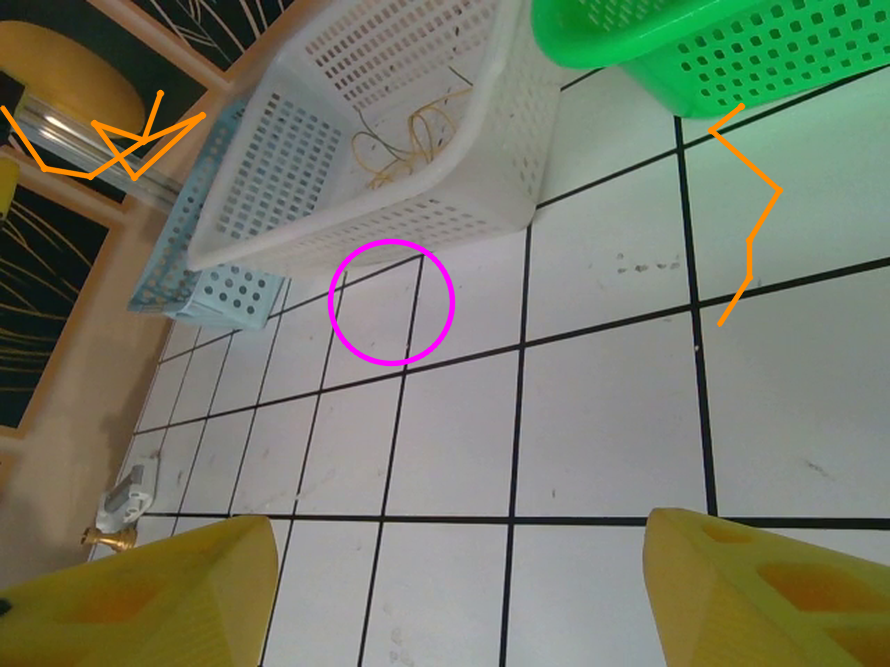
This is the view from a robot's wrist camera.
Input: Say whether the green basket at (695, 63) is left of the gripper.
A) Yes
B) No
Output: B) No
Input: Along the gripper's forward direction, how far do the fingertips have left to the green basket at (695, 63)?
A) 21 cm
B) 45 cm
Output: A) 21 cm
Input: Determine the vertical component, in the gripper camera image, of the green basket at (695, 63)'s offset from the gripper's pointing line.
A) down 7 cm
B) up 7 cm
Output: B) up 7 cm
